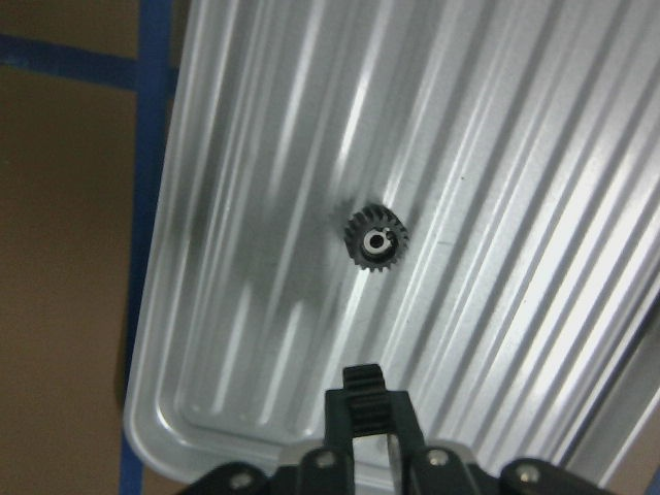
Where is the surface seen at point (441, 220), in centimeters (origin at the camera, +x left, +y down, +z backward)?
(-3.9, -1.0, -17.2)

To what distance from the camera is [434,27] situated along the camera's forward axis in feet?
0.492

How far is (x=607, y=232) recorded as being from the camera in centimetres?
17.4

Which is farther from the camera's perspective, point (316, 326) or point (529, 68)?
point (316, 326)

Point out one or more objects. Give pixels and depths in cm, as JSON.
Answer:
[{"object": "small black bearing gear", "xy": [376, 242], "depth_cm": 16.7}, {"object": "ribbed metal tray", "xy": [495, 206], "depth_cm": 17.0}]

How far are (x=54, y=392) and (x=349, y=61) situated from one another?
17.5 cm

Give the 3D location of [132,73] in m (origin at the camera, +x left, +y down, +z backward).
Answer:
(0.065, -0.056, -0.155)

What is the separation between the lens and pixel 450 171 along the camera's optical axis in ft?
0.544

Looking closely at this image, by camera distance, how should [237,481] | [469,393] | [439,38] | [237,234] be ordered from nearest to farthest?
[237,481], [439,38], [237,234], [469,393]

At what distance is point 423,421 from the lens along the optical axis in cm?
20.1

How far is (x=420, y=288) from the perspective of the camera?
181 millimetres

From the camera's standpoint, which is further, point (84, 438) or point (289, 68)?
point (84, 438)

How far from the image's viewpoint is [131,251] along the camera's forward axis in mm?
176

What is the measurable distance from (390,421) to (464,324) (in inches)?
2.36

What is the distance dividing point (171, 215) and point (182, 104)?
38mm

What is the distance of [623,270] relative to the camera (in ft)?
0.588

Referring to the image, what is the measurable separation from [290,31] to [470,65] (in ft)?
0.192

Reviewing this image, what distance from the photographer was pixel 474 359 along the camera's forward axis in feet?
0.628
